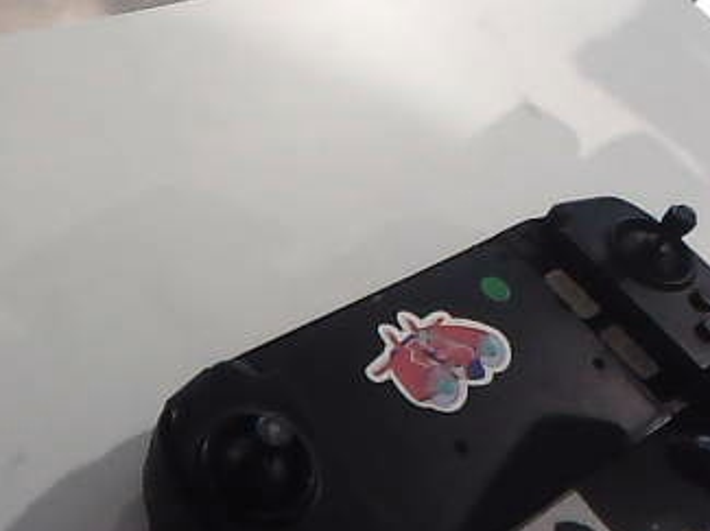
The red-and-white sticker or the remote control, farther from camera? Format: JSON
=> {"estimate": "red-and-white sticker"}
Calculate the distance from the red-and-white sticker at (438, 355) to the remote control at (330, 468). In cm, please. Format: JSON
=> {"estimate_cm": 7}
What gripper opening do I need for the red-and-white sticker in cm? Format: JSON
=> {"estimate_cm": 4}
